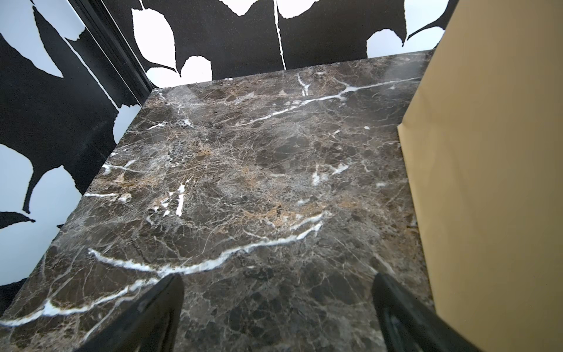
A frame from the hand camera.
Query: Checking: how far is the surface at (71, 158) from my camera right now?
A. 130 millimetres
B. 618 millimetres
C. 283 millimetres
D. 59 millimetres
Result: C
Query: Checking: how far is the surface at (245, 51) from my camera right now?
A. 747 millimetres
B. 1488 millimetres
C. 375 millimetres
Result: C
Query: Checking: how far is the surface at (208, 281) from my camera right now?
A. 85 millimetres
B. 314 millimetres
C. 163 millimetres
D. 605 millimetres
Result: C
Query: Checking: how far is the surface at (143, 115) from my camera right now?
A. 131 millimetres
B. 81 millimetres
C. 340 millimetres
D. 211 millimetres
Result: C
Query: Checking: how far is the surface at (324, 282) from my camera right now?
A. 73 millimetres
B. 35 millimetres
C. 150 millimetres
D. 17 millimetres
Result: C
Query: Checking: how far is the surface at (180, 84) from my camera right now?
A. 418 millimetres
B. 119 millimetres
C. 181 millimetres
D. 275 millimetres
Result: A
